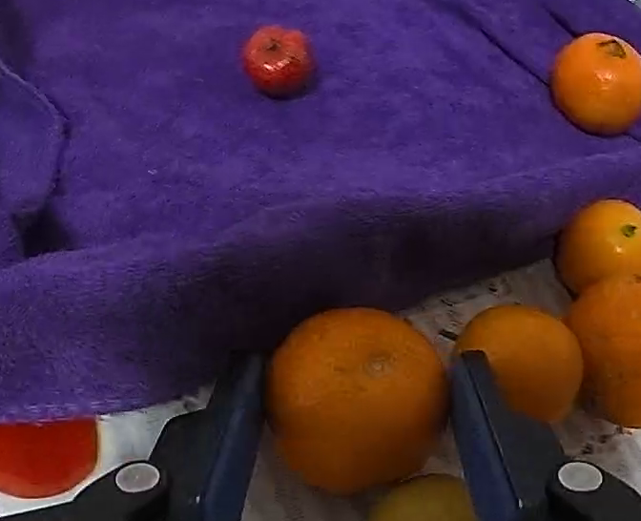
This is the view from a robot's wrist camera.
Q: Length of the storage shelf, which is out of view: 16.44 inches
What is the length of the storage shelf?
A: 16.44 inches
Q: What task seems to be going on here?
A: Picking up fruit with a gripper
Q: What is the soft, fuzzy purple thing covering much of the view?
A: A purple towel or cloth
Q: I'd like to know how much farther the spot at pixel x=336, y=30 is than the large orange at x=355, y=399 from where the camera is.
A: It's 13.0 cm deeper.
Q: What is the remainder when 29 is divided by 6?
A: The remainder is 5.
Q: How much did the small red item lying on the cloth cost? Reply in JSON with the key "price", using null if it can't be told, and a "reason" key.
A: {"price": null, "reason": "The photo doesn't show what it cost."}
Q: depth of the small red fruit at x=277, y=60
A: It's roughly 18.9 cm from the lens.
